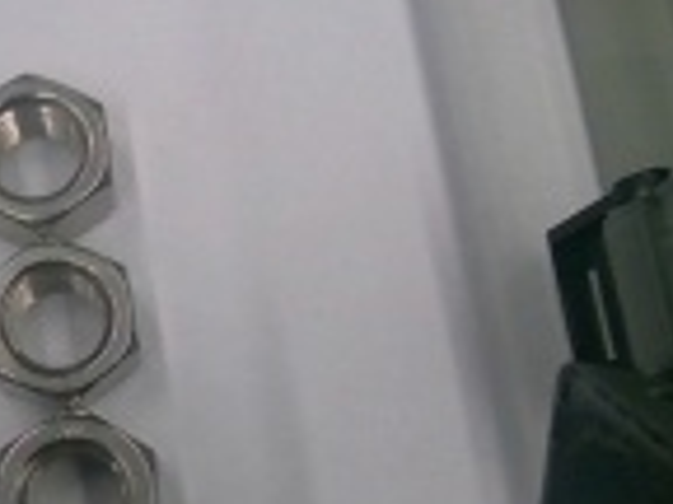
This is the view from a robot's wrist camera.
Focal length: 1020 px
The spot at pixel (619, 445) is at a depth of 9.2 centimetres.
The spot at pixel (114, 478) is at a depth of 13.6 centimetres.
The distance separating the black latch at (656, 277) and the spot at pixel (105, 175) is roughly 7.0 centimetres.
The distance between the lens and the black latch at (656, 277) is 12.6 centimetres.
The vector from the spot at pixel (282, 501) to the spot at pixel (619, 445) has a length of 6.1 centimetres.
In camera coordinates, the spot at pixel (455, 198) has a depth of 15.8 centimetres.
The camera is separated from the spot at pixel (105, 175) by 13.7 centimetres.
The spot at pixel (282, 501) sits 14.0 centimetres from the camera.
